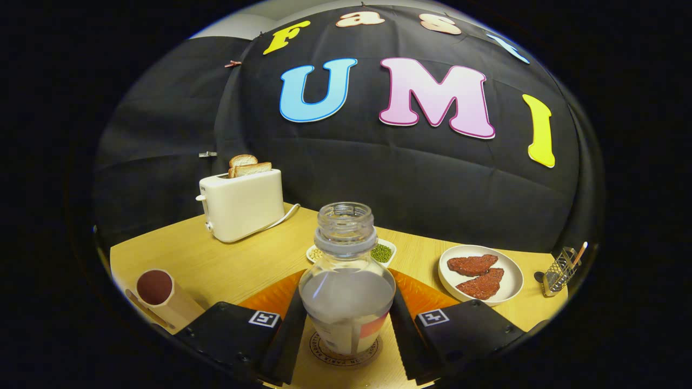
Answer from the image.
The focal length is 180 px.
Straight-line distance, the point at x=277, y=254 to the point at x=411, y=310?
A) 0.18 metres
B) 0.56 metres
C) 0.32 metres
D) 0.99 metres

C) 0.32 metres

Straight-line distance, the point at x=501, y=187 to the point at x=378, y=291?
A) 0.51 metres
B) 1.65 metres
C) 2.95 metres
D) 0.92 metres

A) 0.51 metres

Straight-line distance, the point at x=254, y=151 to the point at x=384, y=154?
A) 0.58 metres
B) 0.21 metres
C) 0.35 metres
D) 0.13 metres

A) 0.58 metres

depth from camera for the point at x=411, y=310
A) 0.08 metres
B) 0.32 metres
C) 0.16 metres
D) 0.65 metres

A) 0.08 metres

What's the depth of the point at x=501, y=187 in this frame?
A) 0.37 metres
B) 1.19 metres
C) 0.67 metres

A) 0.37 metres

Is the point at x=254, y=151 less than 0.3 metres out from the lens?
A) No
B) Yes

A) No

